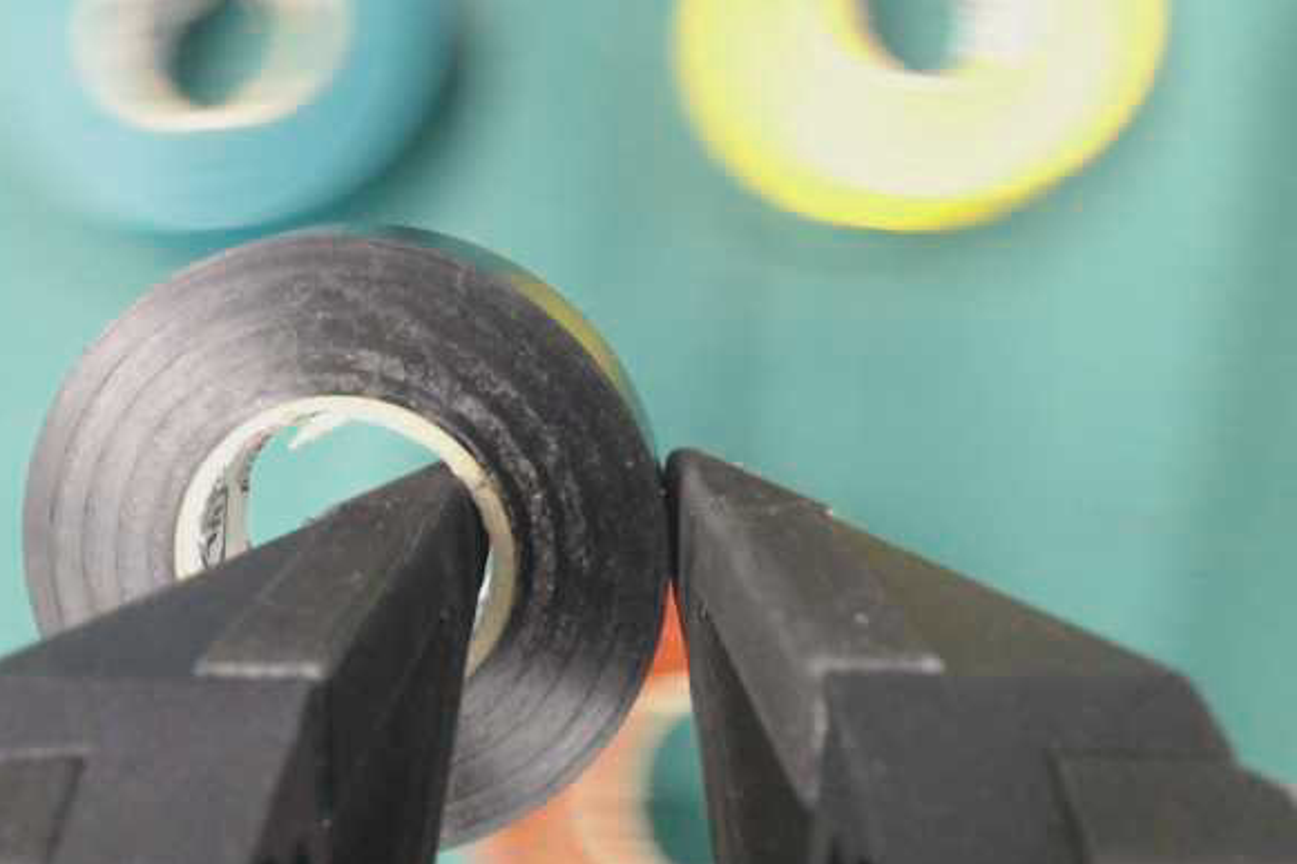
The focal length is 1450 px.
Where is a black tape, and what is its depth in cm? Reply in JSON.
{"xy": [420, 324], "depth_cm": 13.8}
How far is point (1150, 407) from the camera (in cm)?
25.8
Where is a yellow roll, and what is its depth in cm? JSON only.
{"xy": [847, 137], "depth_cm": 24.4}
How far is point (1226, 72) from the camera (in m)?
0.267
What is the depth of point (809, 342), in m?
0.258
